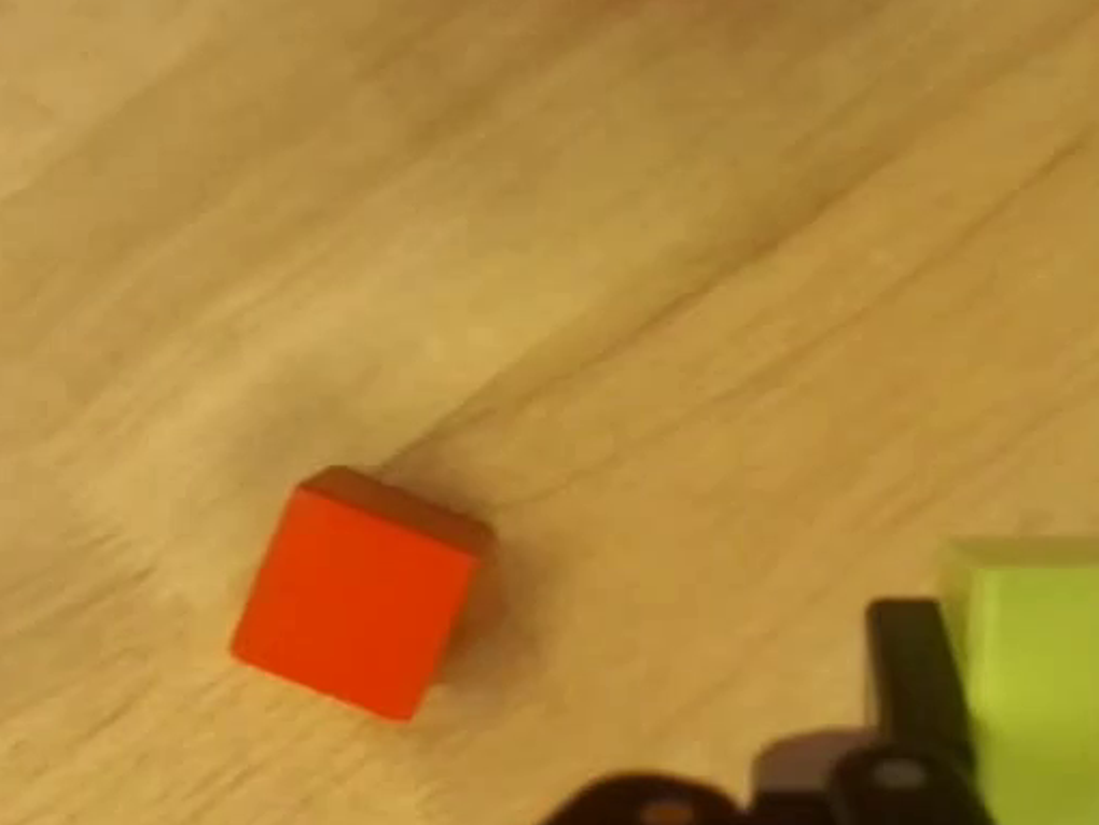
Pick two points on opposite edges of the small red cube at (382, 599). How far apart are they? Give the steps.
Physical span ≈ 3.3 cm
Endpoints: (268, 551), (453, 630)
Span in pixels = √((453 - 268)² + (630 - 551)²) = 201 px
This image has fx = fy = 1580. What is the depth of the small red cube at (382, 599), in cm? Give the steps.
Distance = focal length × physical span / span in pixels = 1580 × 3.3 / 201 = 25.9 cm
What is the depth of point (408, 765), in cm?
30.0
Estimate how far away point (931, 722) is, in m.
0.139
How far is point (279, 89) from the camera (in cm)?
27.8
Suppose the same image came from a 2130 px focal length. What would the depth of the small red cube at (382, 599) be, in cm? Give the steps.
Distance = focal length × physical span / span in pixels = 2130 × 3.3 / 201 = 35.0 cm
